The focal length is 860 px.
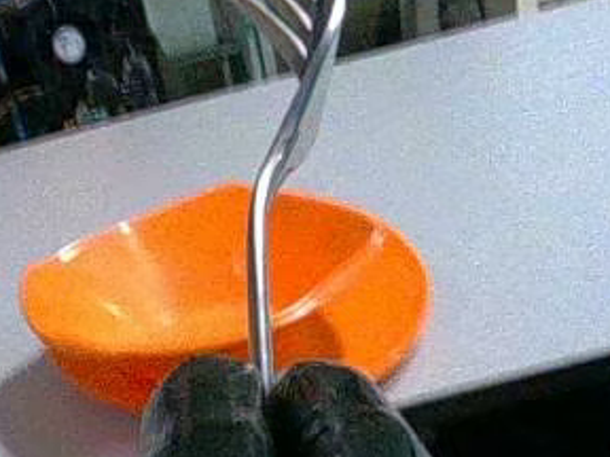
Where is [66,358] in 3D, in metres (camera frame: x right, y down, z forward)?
(-0.113, 0.062, 0.401)

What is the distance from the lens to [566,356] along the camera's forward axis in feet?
1.315

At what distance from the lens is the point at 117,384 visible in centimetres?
38.3

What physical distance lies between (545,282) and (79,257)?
0.254 metres

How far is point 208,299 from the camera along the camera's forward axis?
496 millimetres

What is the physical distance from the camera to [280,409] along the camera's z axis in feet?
0.287

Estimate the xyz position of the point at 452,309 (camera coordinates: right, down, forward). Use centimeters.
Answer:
(7.5, 4.3, 45.5)

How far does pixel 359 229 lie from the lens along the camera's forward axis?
0.446 meters

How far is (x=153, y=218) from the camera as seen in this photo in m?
0.513

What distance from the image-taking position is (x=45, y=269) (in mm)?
468

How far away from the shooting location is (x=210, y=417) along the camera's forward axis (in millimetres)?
76

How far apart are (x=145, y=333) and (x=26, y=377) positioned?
7.3 centimetres

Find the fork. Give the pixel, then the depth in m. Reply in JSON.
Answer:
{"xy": [310, 81], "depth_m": 0.118}

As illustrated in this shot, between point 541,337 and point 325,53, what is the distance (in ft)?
1.080

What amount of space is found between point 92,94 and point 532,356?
0.852 metres
